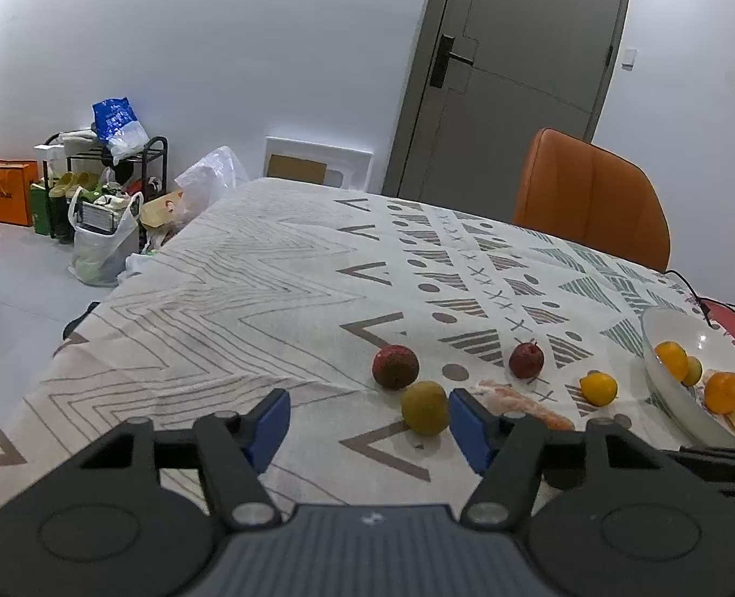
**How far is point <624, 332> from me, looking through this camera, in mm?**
345 mm

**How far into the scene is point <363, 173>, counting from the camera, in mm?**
1687 mm

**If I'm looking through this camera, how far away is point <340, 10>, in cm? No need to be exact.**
133 cm

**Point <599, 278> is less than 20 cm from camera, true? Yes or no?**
no

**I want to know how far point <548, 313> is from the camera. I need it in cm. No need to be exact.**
34 cm

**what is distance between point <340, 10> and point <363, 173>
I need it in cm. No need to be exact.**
73 cm

